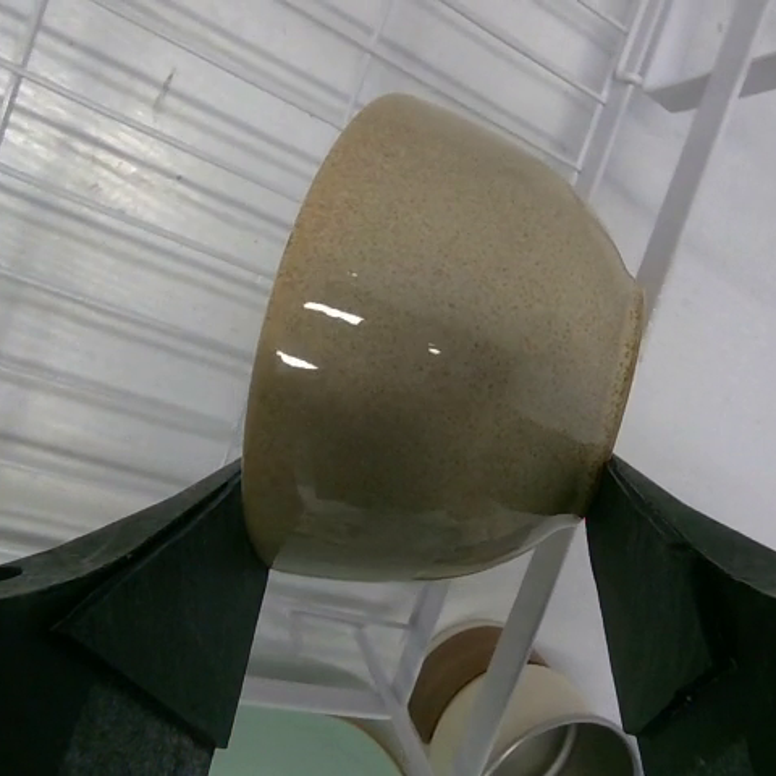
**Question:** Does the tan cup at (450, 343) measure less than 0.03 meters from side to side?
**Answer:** nope

